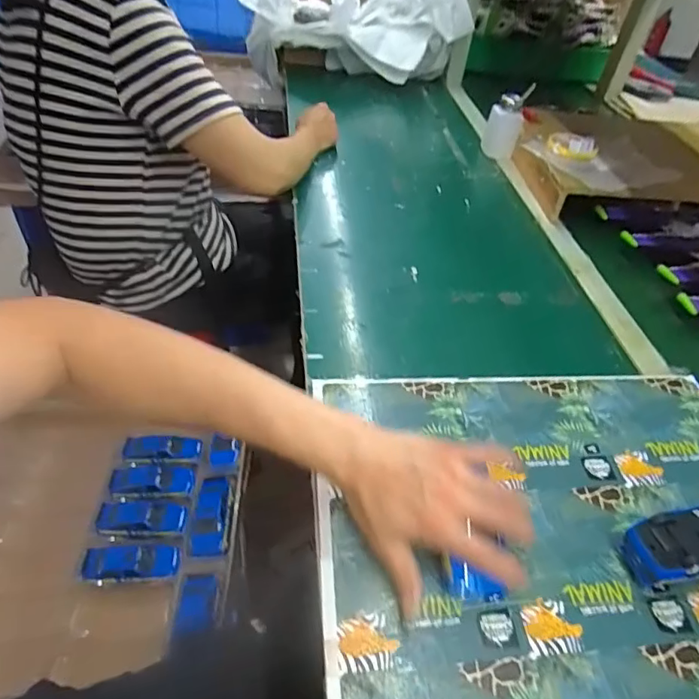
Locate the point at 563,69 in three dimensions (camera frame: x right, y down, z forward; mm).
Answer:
(616, -794, 1498)

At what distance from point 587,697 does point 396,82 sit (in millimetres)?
1290

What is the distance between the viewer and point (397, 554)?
14.83 inches

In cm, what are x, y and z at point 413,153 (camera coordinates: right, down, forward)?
(13.3, -39.7, 106.5)

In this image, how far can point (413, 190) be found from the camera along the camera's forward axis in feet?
2.914

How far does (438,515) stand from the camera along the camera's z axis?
0.376 meters

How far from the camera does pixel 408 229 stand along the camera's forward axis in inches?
32.26

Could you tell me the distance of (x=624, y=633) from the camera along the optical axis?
0.369m

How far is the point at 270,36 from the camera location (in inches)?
49.56

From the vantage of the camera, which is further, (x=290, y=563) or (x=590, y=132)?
(x=590, y=132)

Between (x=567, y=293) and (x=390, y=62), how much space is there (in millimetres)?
817

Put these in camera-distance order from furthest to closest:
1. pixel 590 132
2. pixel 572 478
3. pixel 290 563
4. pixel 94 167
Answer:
1. pixel 590 132
2. pixel 290 563
3. pixel 94 167
4. pixel 572 478

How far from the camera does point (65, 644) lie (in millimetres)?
636

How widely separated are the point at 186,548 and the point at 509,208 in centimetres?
75.6

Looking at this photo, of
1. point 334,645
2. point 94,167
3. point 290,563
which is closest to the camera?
point 334,645

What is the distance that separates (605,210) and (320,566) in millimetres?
767

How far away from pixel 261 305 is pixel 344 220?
0.248 metres

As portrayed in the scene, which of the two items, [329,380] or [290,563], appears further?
[290,563]

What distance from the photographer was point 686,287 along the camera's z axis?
2.317ft

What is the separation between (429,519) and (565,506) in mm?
160

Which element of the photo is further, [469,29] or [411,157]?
[469,29]

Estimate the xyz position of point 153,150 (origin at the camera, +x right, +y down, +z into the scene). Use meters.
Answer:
(-0.289, -0.292, 0.783)

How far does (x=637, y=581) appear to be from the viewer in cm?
40.0
